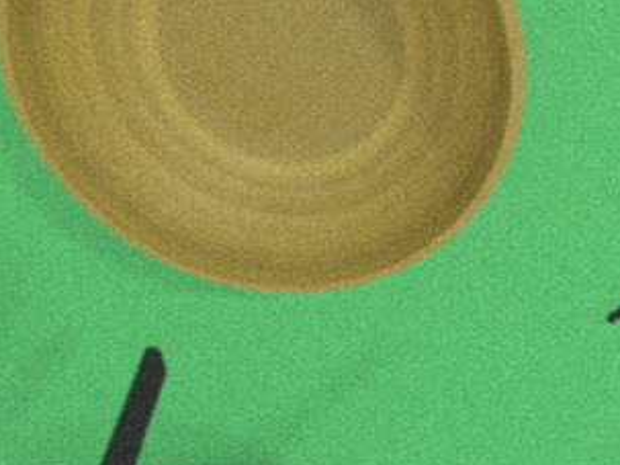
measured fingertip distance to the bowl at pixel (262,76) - 9.3 cm
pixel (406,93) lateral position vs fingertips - left 0.5 cm
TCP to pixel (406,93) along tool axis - 7.7 cm
